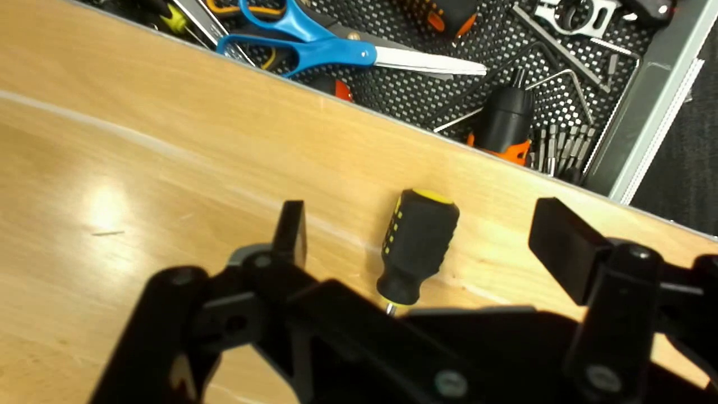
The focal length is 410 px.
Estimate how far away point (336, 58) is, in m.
0.354
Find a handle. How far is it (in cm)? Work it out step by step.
Position in the image: (420, 241)
Opposite edges: (384, 238), (443, 260)
Apparent size = sqrt((443 - 384)^2 + (260 - 238)^2) = 63 px
Actual size: about 3.8 cm
Distance from the camera = focal length * actual size / apparent size = 410 * 3.8 / 63 = 24.7 cm
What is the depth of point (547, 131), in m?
0.382
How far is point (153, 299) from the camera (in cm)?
9.2
